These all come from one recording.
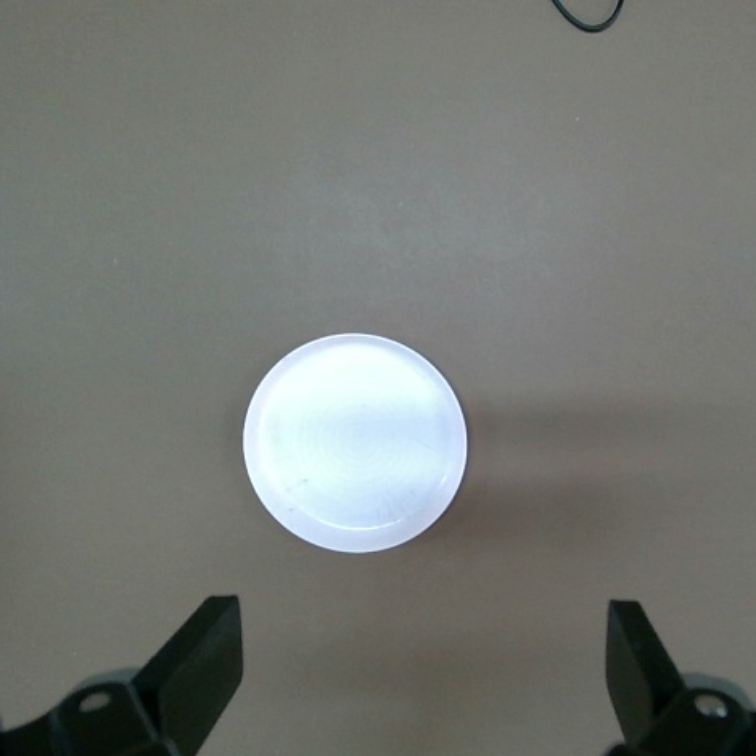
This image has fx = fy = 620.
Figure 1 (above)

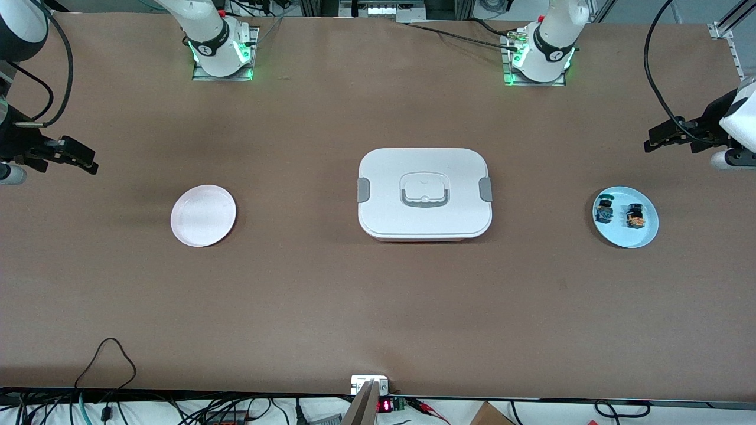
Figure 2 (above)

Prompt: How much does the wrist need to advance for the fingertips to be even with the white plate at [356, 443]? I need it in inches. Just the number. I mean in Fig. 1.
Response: 14.4

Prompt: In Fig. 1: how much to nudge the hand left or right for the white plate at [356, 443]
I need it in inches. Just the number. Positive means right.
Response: -3.3

